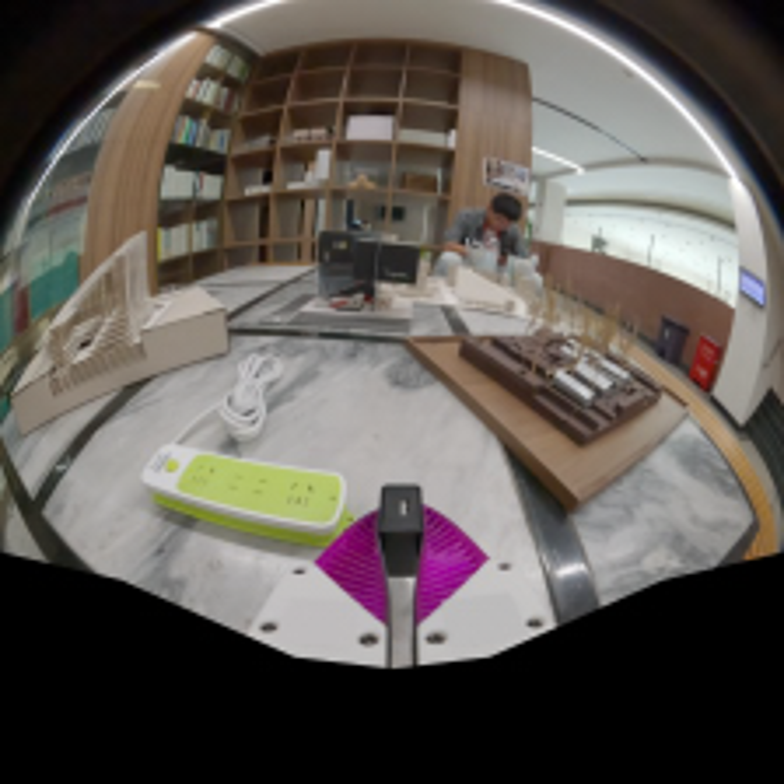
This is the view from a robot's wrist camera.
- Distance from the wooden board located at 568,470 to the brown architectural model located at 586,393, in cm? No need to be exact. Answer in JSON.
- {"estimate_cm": 15}
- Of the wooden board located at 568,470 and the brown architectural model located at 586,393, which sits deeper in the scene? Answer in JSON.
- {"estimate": "brown architectural model"}
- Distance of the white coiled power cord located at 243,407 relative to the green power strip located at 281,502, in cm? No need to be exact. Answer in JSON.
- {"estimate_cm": 14}
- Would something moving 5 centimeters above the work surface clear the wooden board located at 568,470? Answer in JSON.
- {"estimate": true}
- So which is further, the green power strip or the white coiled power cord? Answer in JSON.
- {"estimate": "white coiled power cord"}
